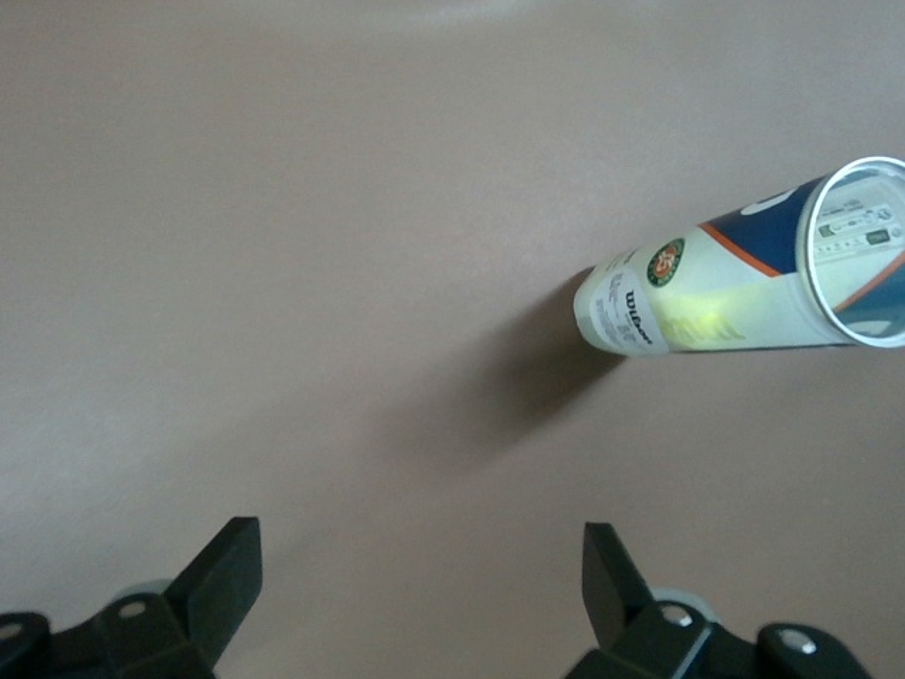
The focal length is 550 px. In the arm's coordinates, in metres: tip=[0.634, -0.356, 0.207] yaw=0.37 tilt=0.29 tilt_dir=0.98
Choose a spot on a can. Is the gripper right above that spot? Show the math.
Can: pixel (796, 269)
Spot straight below the gripper: (369, 462)
Offset right in the picture ≈ 0.151 m
Offset up in the picture ≈ 0.093 m
Picture right, in the arm's axes = (cos(yaw), sin(yaw)) = (cos(0.37), sin(0.37)) = (0.932, 0.362)
Picture up, in the arm's axes = (-sin(yaw), cos(yaw)) = (-0.362, 0.932)
Move = offset right * picture right + offset up * picture up = 0.151 * (0.932, 0.362) + 0.093 * (-0.362, 0.932) = (0.107, 0.141) m
Target = tip + move = (0.634, -0.356) + (0.107, 0.141) = (0.741, -0.215) m
Length of the move = sqrt(0.107^2 + 0.141^2) = 0.177 m
Lined up (within 0.02 m)? 0.177 >= 0.02, so no
